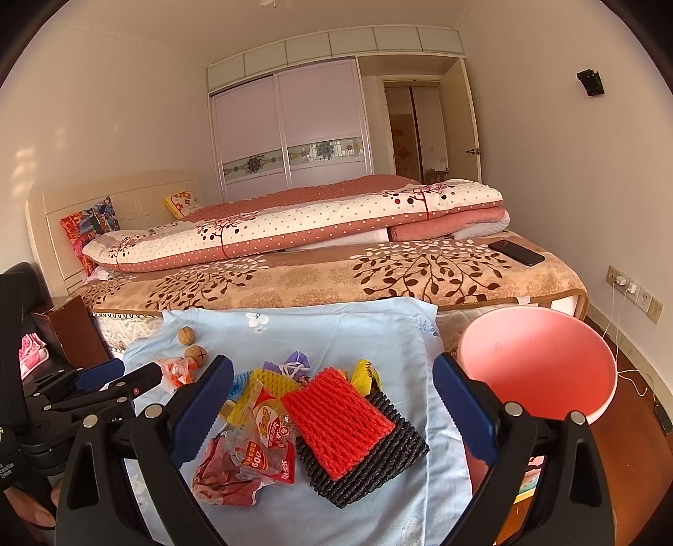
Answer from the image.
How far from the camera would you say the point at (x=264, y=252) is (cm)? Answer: 78.4 cm
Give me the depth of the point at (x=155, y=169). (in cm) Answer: 158.0 cm
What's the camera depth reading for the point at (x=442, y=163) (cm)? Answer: 309.3 cm
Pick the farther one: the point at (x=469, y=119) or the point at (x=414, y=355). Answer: The point at (x=469, y=119)
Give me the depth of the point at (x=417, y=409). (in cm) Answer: 23.4 cm
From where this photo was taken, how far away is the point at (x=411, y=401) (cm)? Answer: 24.8 cm
